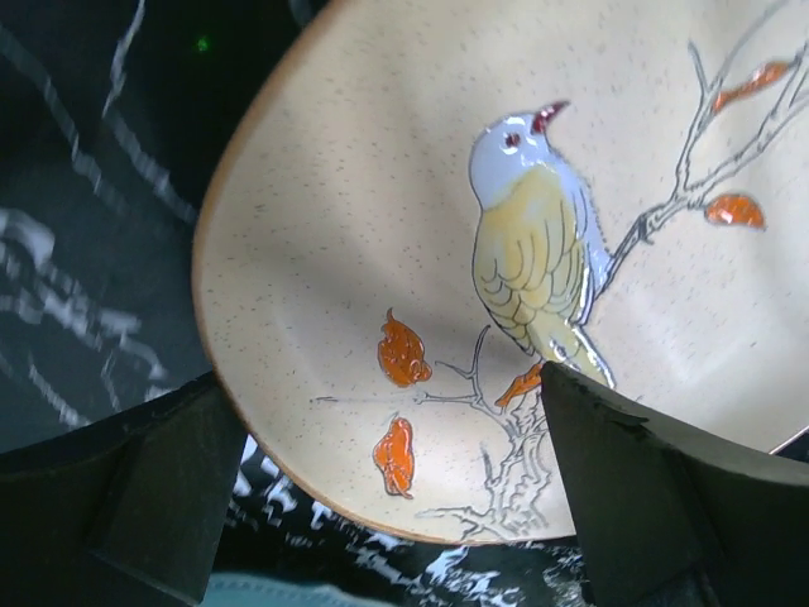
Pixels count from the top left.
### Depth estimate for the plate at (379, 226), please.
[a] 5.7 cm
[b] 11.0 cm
[b]

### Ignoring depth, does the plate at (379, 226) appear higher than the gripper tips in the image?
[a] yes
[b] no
[a]

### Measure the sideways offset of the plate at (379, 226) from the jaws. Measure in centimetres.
left: 0.4 cm

